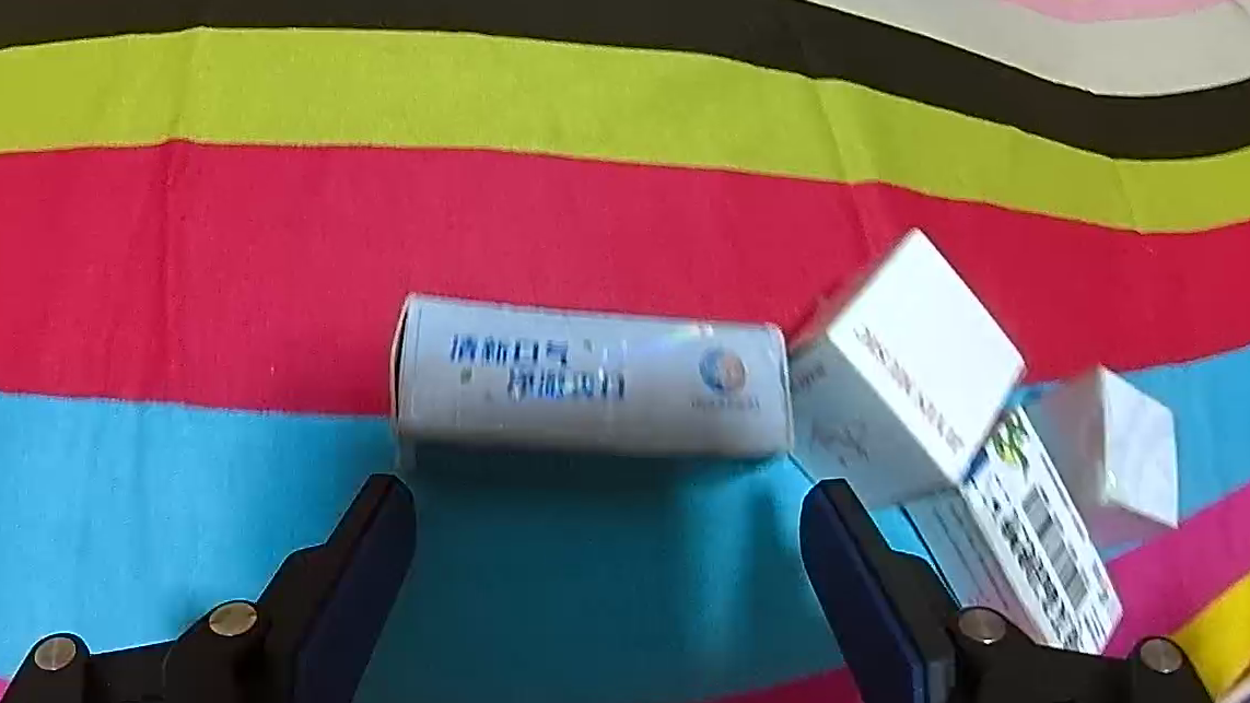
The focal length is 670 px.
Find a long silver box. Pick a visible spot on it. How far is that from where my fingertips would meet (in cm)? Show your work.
Where the fingertips would meet: at (604, 476), depth ~ 13.1 cm
Long silver box: at (590, 387), depth ~ 11.0 cm
Ahead = object depth - fingertip depth = 11.0 - 13.1 = -2.1 cm
Right of the fingertips ~ -0.2 cm
Down from the fingertips ~ -2.1 cm
Straight-line distance = sqrt(ahead**2 + right**2 + down**2) = sqrt((-2.1)**2 + (-0.2)**2 + (-2.1)**2) = 3.0 cm
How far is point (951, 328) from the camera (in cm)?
12.7
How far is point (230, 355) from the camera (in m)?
0.127
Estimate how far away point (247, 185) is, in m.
0.144
